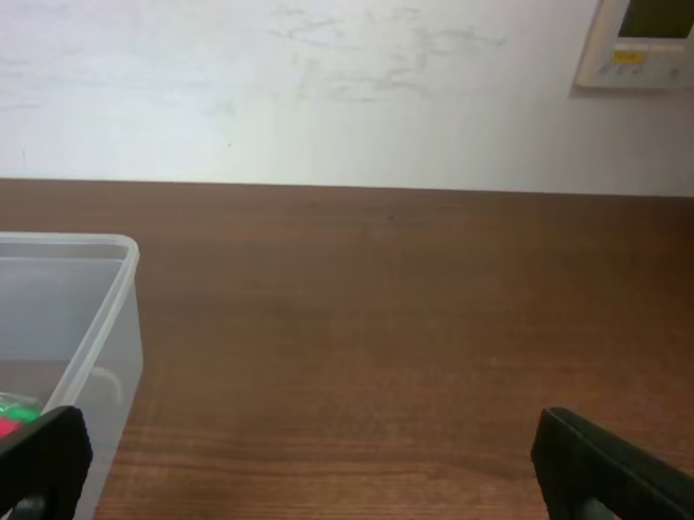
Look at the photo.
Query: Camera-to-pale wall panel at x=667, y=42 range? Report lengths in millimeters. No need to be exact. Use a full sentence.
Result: From the lens, the pale wall panel at x=667, y=42 is about 587 mm away.
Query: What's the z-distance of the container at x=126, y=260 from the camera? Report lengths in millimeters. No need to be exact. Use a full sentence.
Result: The estimated depth of the container at x=126, y=260 from the camera is 263 mm.
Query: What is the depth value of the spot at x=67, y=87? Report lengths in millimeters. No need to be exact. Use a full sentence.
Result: Along the camera's viewing axis, the spot at x=67, y=87 is 541 mm out.
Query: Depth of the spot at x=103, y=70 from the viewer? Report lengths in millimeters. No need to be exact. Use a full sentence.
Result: From where the picture was taken, the spot at x=103, y=70 is about 537 mm away.
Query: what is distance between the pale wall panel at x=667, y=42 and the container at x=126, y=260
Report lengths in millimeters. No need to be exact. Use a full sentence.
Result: The Euclidean distance from the pale wall panel at x=667, y=42 to the container at x=126, y=260 measures 656 mm.
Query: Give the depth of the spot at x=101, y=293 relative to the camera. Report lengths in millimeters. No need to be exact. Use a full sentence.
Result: The camera is separated from the spot at x=101, y=293 by 293 mm.
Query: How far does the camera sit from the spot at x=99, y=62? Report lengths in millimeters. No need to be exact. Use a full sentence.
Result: The camera depth at the spot at x=99, y=62 is 533 mm.
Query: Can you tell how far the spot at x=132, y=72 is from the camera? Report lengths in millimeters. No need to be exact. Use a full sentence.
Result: From where the picture was taken, the spot at x=132, y=72 is about 542 mm away.
